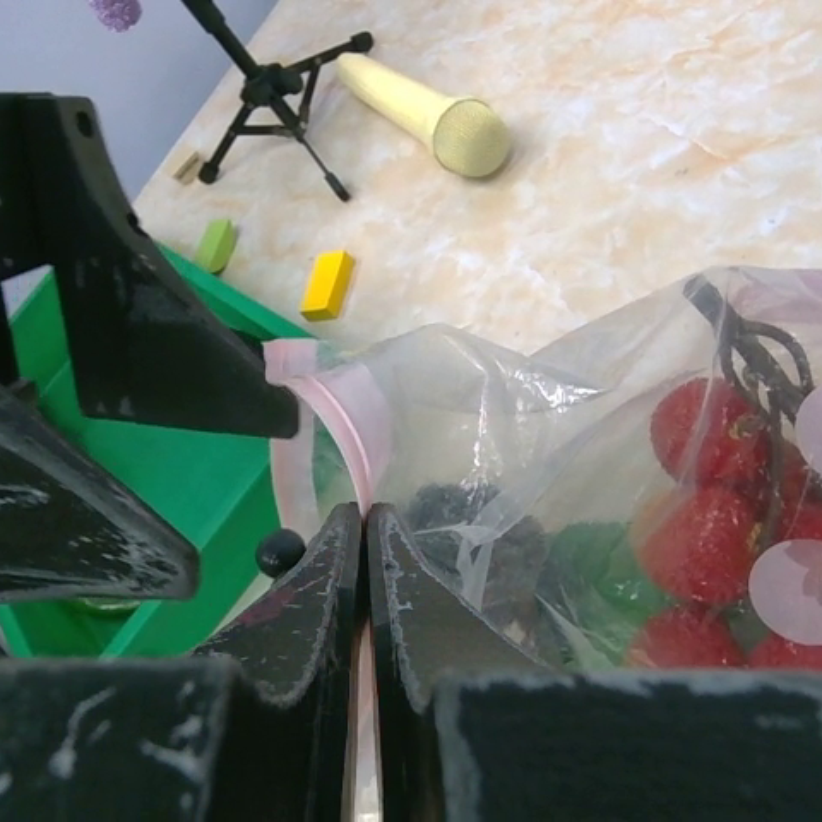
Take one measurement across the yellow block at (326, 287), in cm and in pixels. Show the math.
Actual span ≈ 5.4 cm
Opposite edges: (316, 320), (339, 250)
Span in the image = √((339 − 316)² + (320 − 250)²) = 74 px
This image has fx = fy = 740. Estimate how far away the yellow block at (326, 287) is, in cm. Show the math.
Depth = focal length × actual span / span in the image = 740 × 5.4 / 74 = 54.0 cm
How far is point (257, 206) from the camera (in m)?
0.630
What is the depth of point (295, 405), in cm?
22.8
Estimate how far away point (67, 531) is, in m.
0.154
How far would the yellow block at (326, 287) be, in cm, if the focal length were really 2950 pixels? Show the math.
Depth = focal length × actual span / span in the image = 2950 × 5.4 / 74 = 215.3 cm
